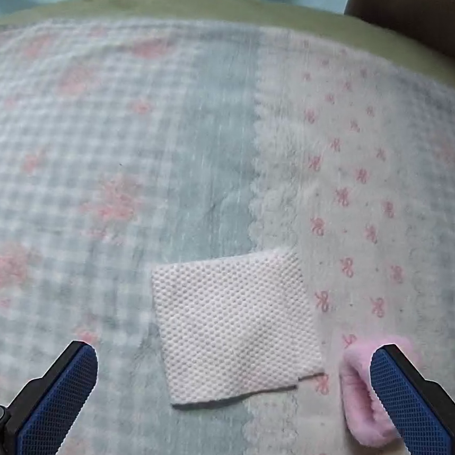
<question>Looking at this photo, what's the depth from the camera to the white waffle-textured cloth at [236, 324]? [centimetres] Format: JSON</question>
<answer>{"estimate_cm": 21.9}</answer>
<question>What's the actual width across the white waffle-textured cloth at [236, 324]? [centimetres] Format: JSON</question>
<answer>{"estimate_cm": 10.8}</answer>
